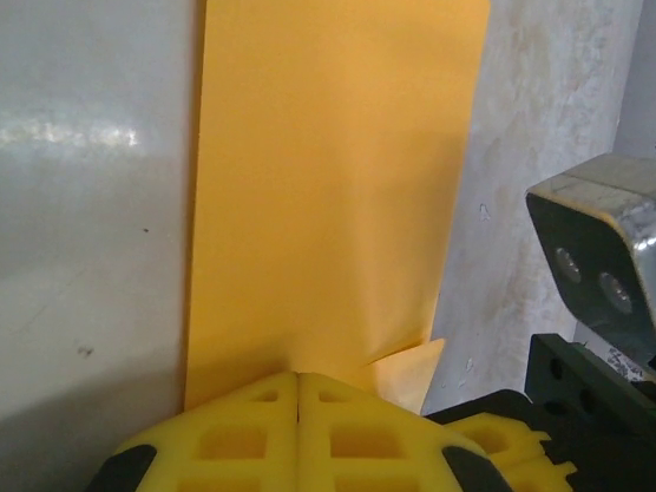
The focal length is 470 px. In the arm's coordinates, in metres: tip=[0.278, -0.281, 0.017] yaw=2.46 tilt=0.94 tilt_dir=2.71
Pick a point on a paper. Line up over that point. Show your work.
Paper: at (325, 176)
Going straight down, the gripper lands at: (280, 387)
Error right in the image ≈ 0.012 m
Error up in the image ≈ 0.042 m
Image right, in the arm's axes = (cos(yaw), sin(yaw)) = (cos(2.46), sin(2.46)) = (-0.777, 0.630)
Image up, in the arm's axes = (-sin(yaw), cos(yaw)) = (-0.630, -0.777)
Move = error right × image right + error up × image up = 0.012 × (-0.777, 0.630) + 0.042 × (-0.630, -0.777) = (-0.036, -0.025) m
Goal = tip + move = (0.278, -0.281) + (-0.036, -0.025) = (0.242, -0.306) m
Length of the move = √((-0.036)² + (-0.025)²) = 0.044 m
Lined up to begin with (within 0.02 m)? 0.044 ≥ 0.02, so no
